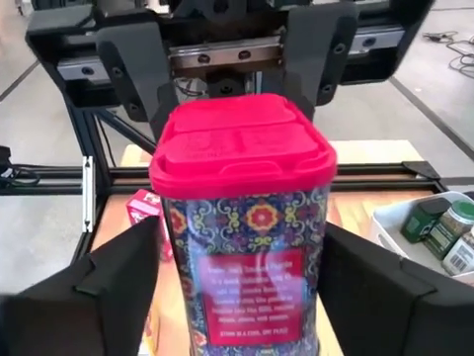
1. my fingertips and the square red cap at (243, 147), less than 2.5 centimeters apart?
no
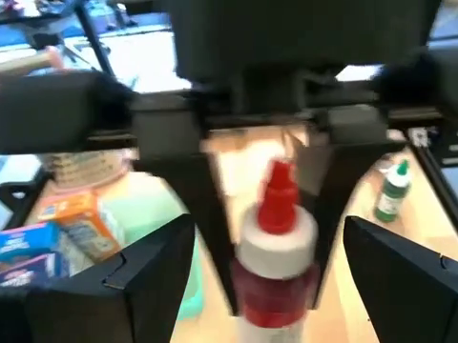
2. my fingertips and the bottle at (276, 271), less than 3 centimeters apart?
yes
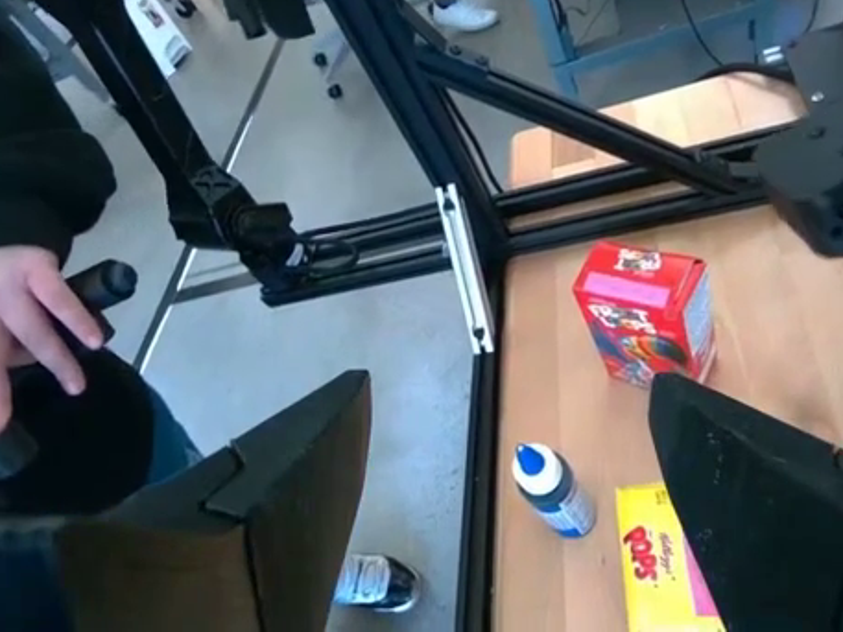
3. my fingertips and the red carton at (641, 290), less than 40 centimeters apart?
yes
